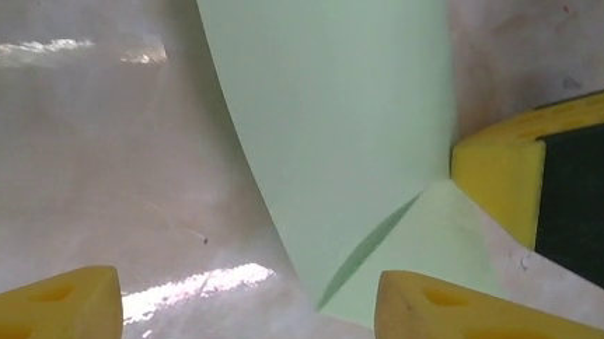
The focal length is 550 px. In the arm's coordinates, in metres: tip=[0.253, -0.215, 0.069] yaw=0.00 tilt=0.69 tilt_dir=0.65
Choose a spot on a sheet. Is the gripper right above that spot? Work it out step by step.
Sheet: at (332, 76)
Where the gripper would land: (129, 215)
Offset right in the image ≈ 0.064 m
Offset up in the image ≈ 0.035 m
Image right, in the arm's axes = (cos(yaw), sin(yaw)) = (cos(0.00), sin(0.00)) = (1.000, 0.000)
Image up, in the arm's axes = (-sin(yaw), cos(yaw)) = (0.000, 1.000)
Move = offset right × image right + offset up × image up = 0.064 × (1.000, 0.000) + 0.035 × (0.000, 1.000) = (0.064, 0.035) m
Target = tip + move = (0.253, -0.215) + (0.064, 0.035) = (0.317, -0.180) m
Length of the move = √(0.064² + 0.035²) = 0.073 m
Lined up (within 0.02 m)? 0.073 ≥ 0.02, so no
